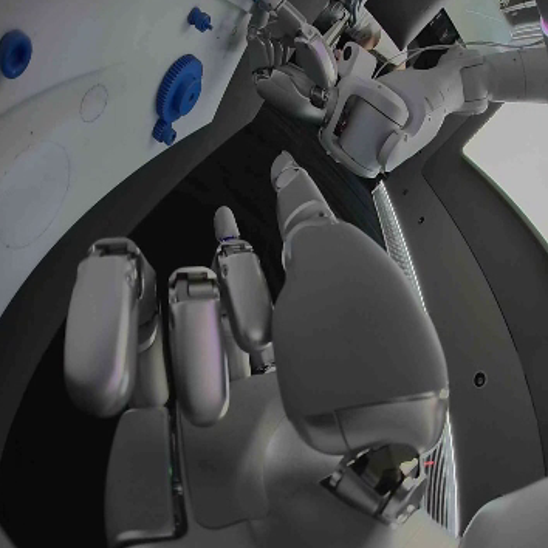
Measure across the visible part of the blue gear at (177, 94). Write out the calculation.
Real size ≈ 7.9 cm
Edge pixels: (156, 137), (196, 57)
Apparent size = √((196 − 156)² + (137 − 57)²) = 89 px
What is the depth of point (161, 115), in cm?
17.2
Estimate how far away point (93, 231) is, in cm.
17.9
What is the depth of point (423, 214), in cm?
186.7
